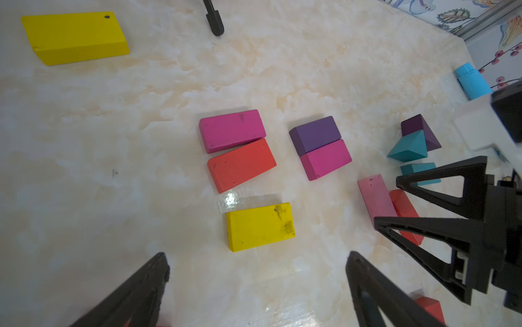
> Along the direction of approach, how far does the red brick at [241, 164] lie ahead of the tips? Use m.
I'd say 0.086 m.
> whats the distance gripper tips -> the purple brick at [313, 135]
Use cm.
roughly 15.0 cm
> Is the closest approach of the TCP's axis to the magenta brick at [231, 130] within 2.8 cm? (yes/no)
No.
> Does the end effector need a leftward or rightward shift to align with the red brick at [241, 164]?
Left!
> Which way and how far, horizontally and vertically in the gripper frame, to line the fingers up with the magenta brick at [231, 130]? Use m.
The gripper should go 0.025 m left and 0.032 m up.
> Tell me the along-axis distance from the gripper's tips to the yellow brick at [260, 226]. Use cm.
It's 5.6 cm.
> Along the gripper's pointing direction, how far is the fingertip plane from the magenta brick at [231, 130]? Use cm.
Around 10.4 cm forward.
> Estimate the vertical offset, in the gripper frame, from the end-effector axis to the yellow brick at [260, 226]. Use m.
The up/down offset of the yellow brick at [260, 226] from the tool axis, in gripper coordinates, is 0.033 m down.
